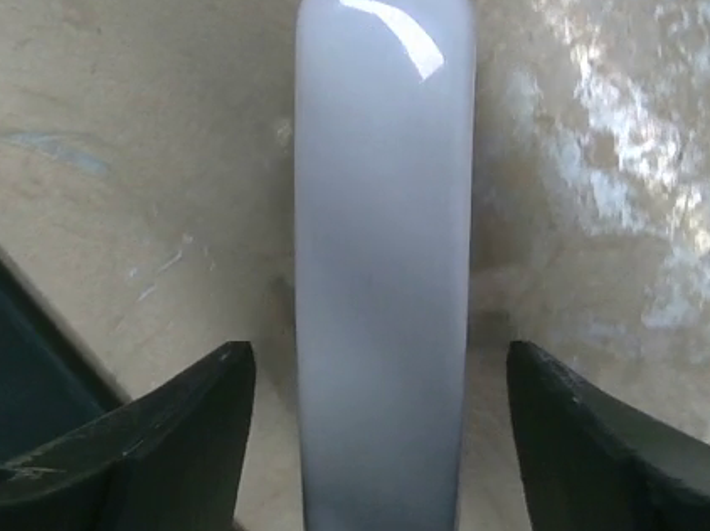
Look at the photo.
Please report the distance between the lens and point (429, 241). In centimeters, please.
~10.3 centimeters

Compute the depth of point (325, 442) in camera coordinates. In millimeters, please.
~111 millimeters

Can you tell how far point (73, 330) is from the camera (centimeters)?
~16.6 centimeters

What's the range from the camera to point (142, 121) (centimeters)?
~14.6 centimeters

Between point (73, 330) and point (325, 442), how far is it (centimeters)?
~8.6 centimeters

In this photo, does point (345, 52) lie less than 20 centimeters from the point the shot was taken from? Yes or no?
yes

